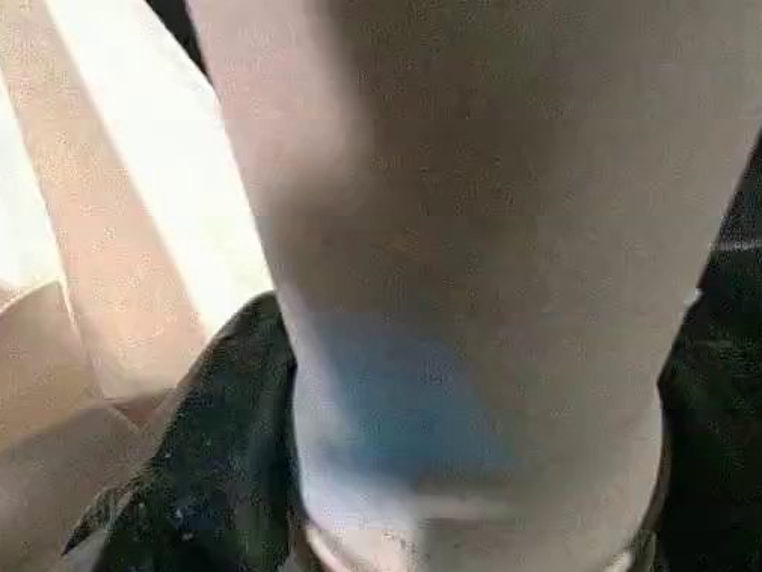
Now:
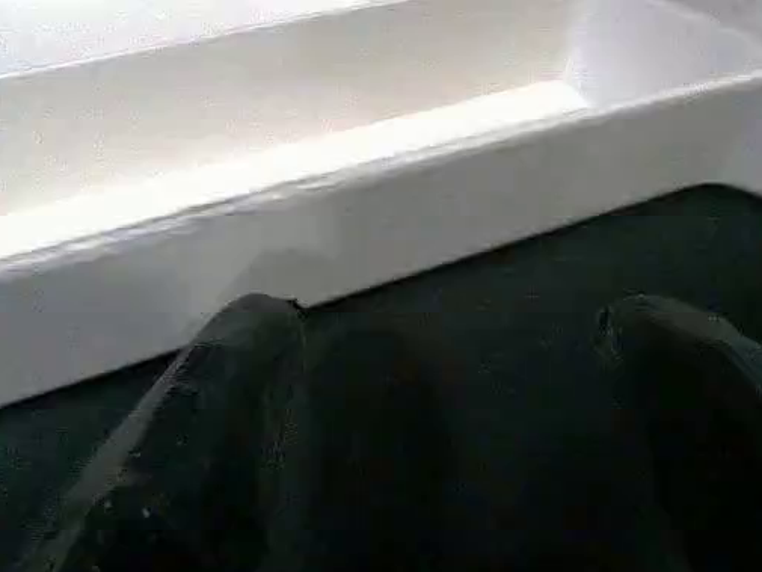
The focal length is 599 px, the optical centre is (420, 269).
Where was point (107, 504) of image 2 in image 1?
on the gripper
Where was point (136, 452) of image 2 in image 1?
on the gripper
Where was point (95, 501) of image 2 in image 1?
on the gripper
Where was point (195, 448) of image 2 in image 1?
on the gripper
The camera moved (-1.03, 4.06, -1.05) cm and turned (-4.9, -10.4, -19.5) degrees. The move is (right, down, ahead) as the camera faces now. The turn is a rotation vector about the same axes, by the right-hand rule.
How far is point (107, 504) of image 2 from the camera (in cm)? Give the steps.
In image 1: it moves with the camera, so can't triangulate
Depth by eye ≈ 5.4 cm
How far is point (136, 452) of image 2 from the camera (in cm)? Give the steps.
In image 1: it moves with the camera, so can't triangulate
Depth by eye ≈ 6.0 cm
